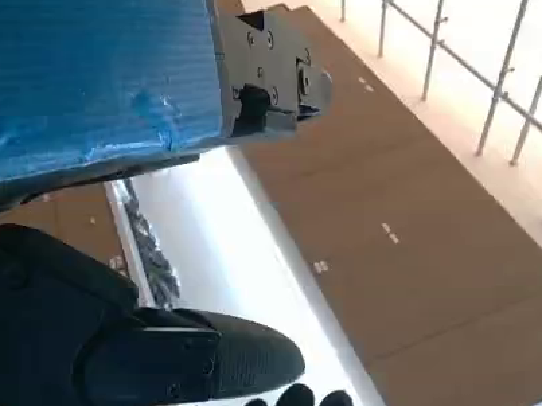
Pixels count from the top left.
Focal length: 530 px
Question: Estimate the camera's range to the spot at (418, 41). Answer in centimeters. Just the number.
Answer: 351.0

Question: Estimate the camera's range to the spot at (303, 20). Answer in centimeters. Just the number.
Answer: 340.3

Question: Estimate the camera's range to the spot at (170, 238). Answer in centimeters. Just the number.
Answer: 264.9

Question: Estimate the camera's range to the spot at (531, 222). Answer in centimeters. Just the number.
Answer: 262.5

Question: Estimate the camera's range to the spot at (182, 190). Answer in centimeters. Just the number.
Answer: 283.5

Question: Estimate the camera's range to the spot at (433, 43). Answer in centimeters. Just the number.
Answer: 336.3

